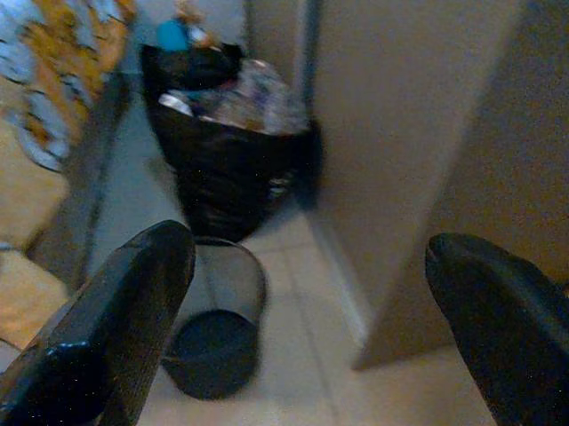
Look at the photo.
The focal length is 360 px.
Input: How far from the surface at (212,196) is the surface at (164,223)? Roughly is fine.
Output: 0.86 metres
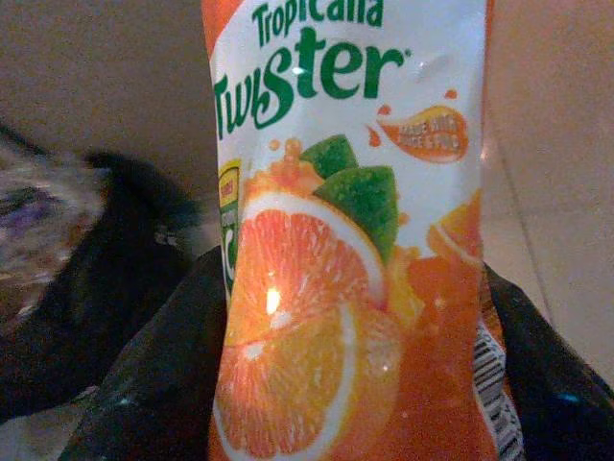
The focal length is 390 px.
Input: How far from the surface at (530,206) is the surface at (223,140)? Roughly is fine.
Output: 0.81 metres
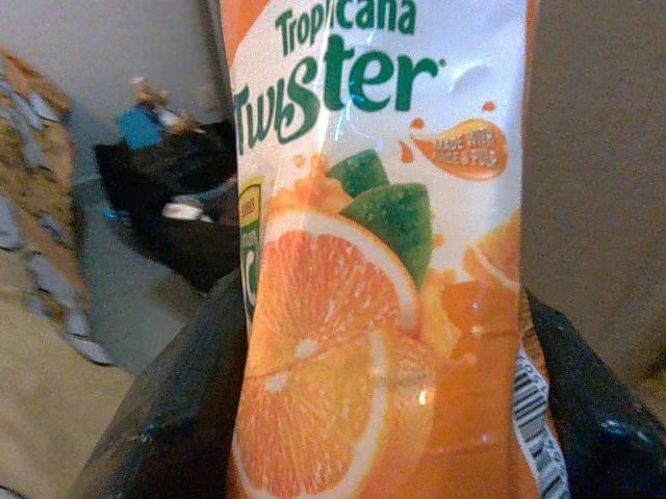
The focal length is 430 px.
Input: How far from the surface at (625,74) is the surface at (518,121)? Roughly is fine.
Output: 0.50 metres
